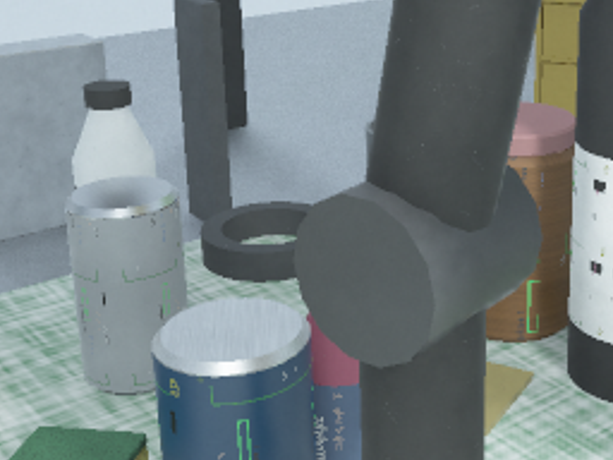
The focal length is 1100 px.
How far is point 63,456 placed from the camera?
0.593 m

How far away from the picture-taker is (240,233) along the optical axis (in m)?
0.928

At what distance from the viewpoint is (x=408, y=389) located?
393 mm

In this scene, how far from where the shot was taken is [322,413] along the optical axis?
58.0 cm

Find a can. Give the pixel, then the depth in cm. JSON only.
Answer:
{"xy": [125, 276], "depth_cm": 68.0}

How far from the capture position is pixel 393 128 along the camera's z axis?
0.358 meters

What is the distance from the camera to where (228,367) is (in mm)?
513
